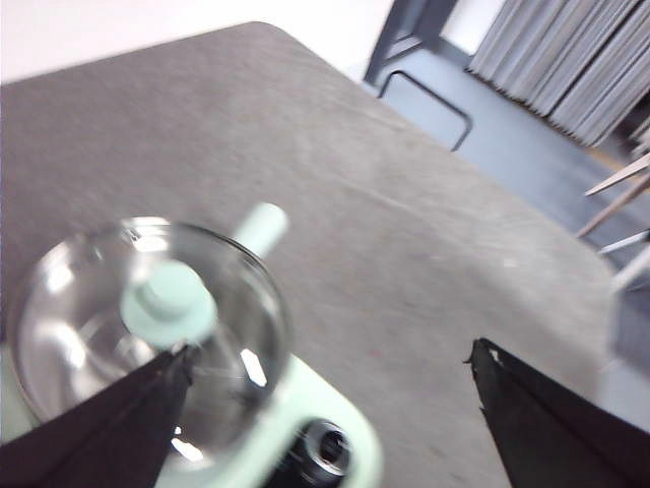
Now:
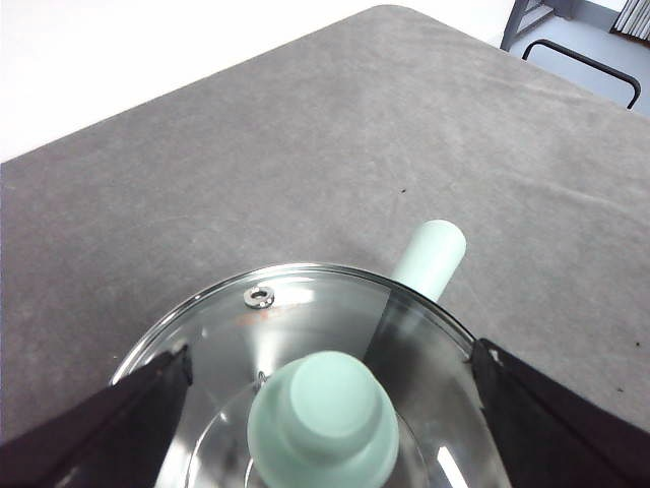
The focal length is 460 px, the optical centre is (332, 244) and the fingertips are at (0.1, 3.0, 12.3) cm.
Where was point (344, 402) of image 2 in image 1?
[181, 288]
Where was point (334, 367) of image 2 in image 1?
[178, 272]
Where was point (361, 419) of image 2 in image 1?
[189, 298]
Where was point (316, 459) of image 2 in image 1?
[161, 318]
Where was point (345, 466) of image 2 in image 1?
[178, 322]
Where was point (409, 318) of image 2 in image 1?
[235, 263]
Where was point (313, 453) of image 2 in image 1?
[159, 315]
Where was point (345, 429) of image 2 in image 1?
[180, 302]
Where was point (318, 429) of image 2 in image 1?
[164, 300]
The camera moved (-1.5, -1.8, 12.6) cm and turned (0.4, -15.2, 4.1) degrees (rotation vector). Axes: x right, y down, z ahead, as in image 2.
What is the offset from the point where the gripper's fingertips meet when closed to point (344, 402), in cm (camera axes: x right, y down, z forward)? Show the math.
Match in image 1: (181, 288)
Lens distortion: small
With the camera's turn undone = (181, 288) rotated by (-0.4, 15.2, -4.1) degrees = (311, 295)
Disparity in y = 295 − 402 = -107 px
Pixels from centre = 295 − 244 = 51 px
Depth = (focal length × move down − pixels from centre × move ahead) ÷ disparity = (460 × (-1.8) − 51 × 12.6) ÷ (-107) = (-828 − 642.6) ÷ (-107) = -1470.6 ÷ (-107) = 13.7 cm
Right of the camera = (x − centre x) × depth ÷ focal length = (344 − 332) × 13.7 ÷ 460 = 0.4 cm
Down from the camera = (y − centre y) × depth ÷ focal length = (402 − 244) × 13.7 ÷ 460 = 4.7 cm
Offset = (right, down, depth) − fingertips = (0.4, 4.7, 13.7) − (0.1, 3.0, 12.3) = (0.3, 1.7, 1.4) cm
Would closing now pinch that exact spot? no
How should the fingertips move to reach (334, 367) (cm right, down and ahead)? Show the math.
Match in image 1: (178, 272)
Lens distortion: small
With the camera's turn undone = (178, 272) rotated by (-0.4, 15.2, -4.1) degrees = (308, 280)
Disparity in y = 280 − 367 = -87 px
Pixels from centre = 280 − 244 = 36 px
Depth = (focal length × move down − pixels from centre × move ahead) ÷ disparity = (460 × (-1.8) − 36 × 12.6) ÷ (-87) = (-828 − 453.6) ÷ (-87) = -1281.6 ÷ (-87) = 14.7 cm
Right of the camera = (x − centre x) × depth ÷ focal length = (334 − 332) × 14.7 ÷ 460 = 0.1 cm
Down from the camera = (y − centre y) × depth ÷ focal length = (367 − 244) × 14.7 ÷ 460 = 3.9 cm
Offset = (right, down, depth) − fingertips = (0.1, 3.9, 14.7) − (0.1, 3.0, 12.3) = (0.0, 0.9, 2.4) cm
Would closing now pinch that exact spot? no
